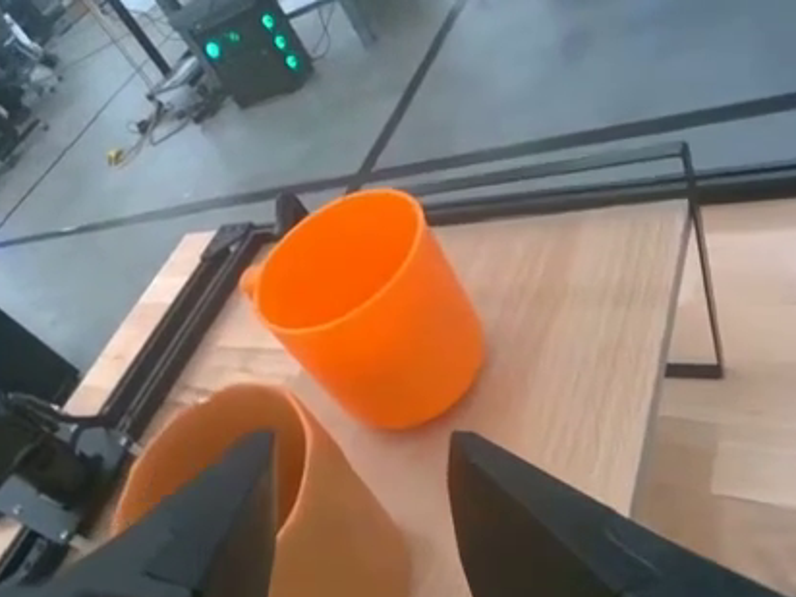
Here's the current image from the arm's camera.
axial distance tip to the orange mug: 5.9 inches
